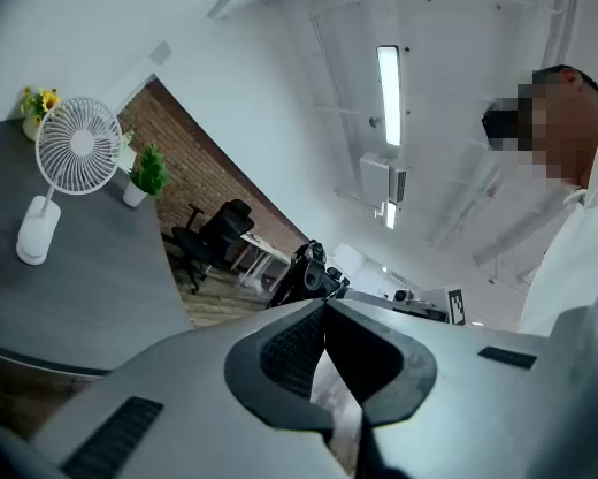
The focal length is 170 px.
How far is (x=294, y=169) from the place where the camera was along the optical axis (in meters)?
2.931

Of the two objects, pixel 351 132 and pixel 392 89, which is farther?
pixel 351 132

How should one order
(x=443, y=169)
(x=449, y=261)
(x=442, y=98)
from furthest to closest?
(x=449, y=261) > (x=443, y=169) > (x=442, y=98)

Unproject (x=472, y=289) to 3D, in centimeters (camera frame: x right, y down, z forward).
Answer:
(382.2, 127.9, 280.1)

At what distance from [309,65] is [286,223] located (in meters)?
2.825

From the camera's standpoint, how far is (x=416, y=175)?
102.74 inches

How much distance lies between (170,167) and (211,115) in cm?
81.6

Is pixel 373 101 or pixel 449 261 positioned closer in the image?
pixel 373 101

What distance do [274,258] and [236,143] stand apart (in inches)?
85.41

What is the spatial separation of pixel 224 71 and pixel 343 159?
2672 millimetres

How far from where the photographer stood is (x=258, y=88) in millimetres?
1884

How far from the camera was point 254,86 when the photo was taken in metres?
1.852

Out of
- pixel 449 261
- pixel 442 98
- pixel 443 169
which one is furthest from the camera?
pixel 449 261

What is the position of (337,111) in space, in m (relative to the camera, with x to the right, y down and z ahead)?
(0.605, -2.171, 2.439)

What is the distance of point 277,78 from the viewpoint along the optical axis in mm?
1938

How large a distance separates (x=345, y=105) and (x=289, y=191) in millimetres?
1815

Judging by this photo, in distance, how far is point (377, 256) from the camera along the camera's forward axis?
4.011 metres

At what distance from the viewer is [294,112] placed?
93.48 inches

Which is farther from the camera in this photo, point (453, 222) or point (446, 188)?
point (453, 222)

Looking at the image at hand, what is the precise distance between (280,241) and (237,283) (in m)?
1.210

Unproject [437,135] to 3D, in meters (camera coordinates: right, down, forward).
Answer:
(1.958, -1.466, 1.753)

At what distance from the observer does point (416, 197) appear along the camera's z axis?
3.092m

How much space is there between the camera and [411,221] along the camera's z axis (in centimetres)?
386.0
